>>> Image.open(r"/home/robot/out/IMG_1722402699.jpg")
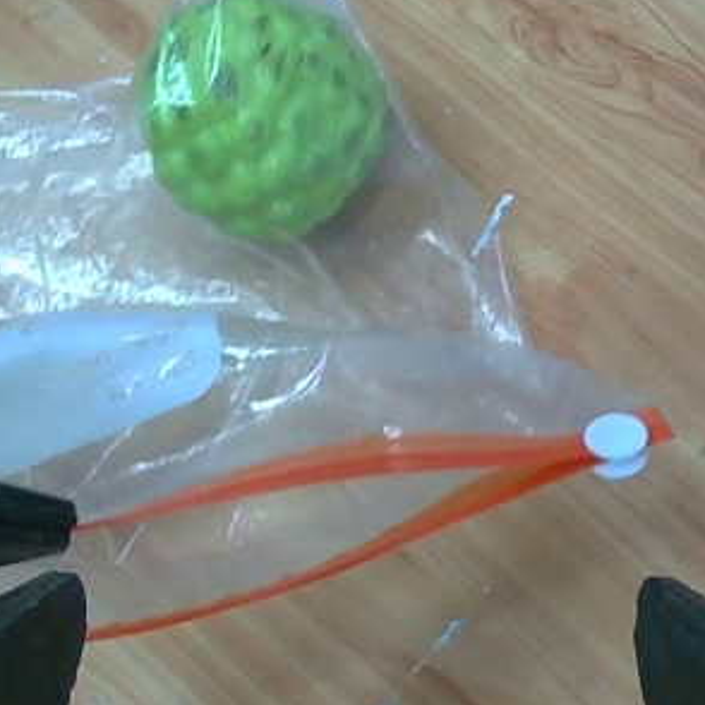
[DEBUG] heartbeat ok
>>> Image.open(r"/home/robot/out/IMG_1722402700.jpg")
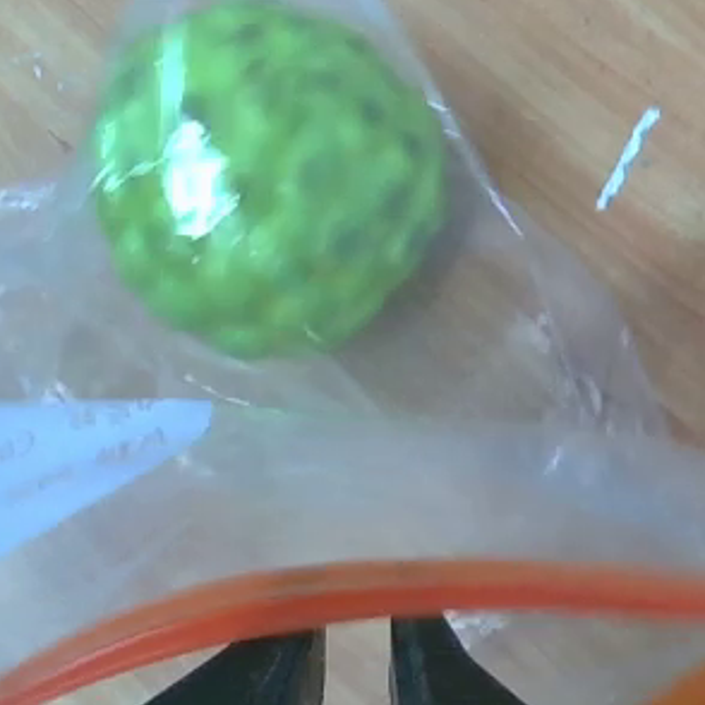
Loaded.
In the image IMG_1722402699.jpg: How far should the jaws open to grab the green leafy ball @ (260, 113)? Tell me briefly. Approximately 7.4 centimeters.
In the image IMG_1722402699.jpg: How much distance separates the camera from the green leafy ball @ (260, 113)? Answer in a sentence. It's roughly 27.1 centimeters from the lens.
